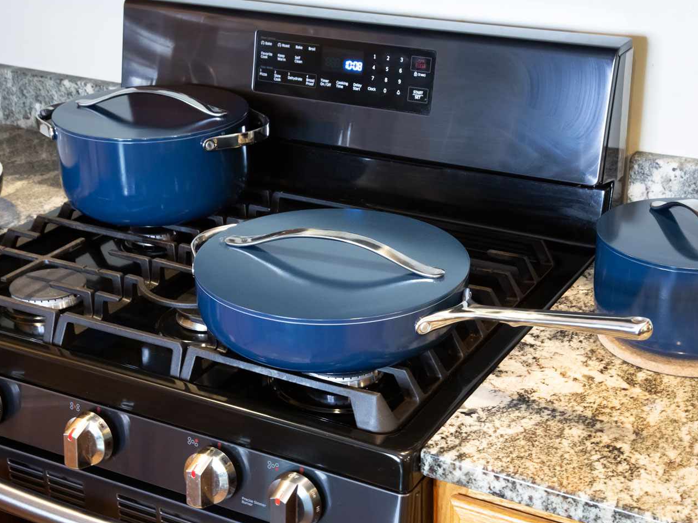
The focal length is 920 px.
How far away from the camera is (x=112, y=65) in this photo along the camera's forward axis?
167 centimetres

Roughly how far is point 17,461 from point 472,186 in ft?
2.28

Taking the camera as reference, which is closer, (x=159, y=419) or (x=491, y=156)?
(x=159, y=419)

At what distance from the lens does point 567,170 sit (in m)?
1.22

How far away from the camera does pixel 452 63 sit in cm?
126

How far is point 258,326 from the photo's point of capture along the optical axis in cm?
88

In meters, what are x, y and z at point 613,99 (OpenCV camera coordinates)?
(0.34, -0.21, 1.18)

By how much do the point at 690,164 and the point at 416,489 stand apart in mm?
641

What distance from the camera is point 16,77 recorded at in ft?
5.72

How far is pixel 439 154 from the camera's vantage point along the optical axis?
1.29m

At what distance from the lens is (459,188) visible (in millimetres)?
1297

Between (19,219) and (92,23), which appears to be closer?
(19,219)

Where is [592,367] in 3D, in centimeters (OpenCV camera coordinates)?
(26, 11, 100)

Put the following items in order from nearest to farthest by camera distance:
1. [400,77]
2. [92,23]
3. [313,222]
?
[313,222], [400,77], [92,23]

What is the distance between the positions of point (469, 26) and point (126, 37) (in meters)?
0.57

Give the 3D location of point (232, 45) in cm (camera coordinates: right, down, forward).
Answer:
(-18, -33, 141)

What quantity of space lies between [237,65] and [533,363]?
69cm

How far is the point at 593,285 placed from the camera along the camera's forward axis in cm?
110

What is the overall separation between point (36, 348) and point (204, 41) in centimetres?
61

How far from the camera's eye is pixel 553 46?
1.20 meters

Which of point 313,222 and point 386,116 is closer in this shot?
point 313,222

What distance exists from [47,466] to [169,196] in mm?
371

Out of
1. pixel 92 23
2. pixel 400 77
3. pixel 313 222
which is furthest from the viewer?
pixel 92 23
